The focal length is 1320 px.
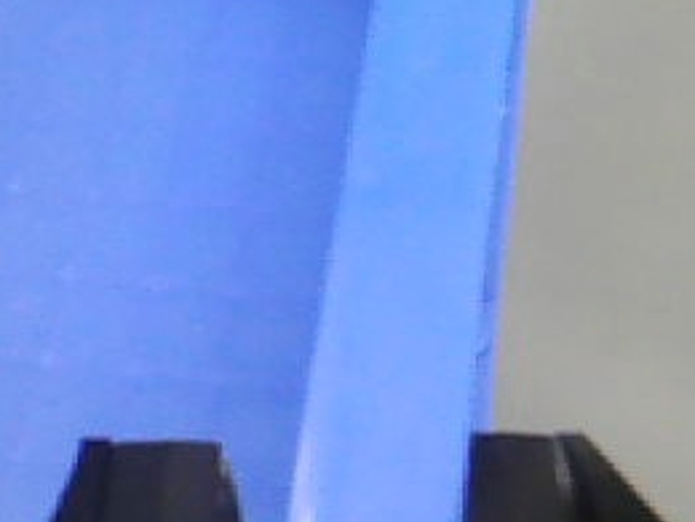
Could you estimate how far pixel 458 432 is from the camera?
4.25 inches

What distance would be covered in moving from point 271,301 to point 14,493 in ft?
0.272

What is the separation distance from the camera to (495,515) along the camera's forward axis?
10.7 cm

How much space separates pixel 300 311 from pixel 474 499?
0.277 m

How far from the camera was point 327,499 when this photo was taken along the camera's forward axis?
0.345 ft

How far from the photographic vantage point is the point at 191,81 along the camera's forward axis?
32.7 centimetres

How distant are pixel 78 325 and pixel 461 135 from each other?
184 mm

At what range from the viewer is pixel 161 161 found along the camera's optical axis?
325 mm

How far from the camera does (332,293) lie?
133 mm

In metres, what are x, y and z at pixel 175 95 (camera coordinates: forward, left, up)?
(0.323, 0.043, 0.041)

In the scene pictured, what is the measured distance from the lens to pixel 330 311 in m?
0.133

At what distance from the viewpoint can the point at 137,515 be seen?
100mm

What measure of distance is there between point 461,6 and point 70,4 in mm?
226

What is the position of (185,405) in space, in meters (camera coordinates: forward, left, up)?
(0.282, 0.034, -0.031)

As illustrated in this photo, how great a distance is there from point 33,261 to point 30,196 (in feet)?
0.051

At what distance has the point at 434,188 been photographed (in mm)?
123

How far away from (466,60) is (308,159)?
0.793 feet

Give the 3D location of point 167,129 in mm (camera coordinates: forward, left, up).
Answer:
(324, 45, 32)
